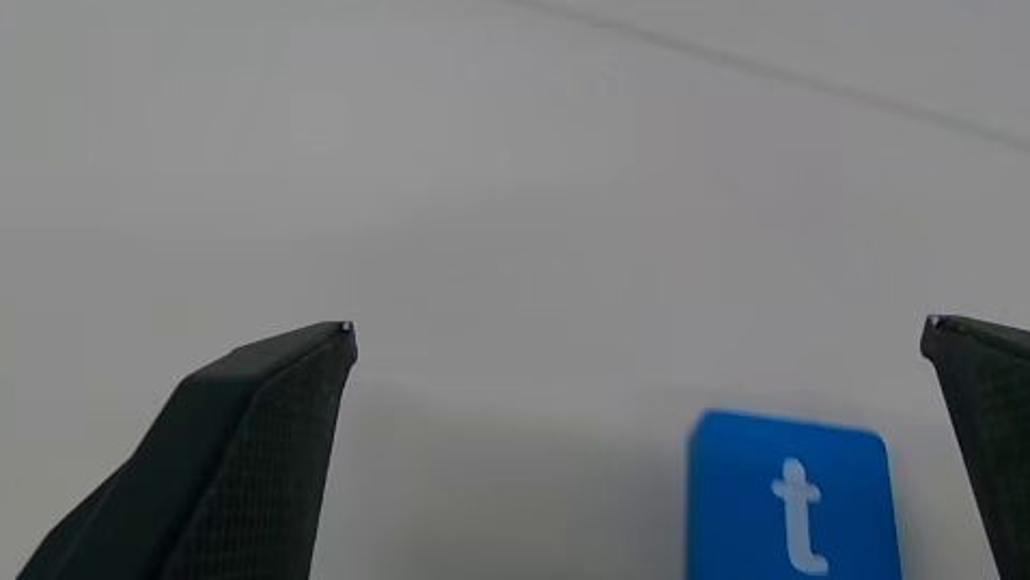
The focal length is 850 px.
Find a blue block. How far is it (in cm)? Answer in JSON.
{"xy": [789, 496], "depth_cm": 12.4}
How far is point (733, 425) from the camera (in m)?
0.13
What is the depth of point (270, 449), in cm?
7.5
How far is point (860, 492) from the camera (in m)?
0.12
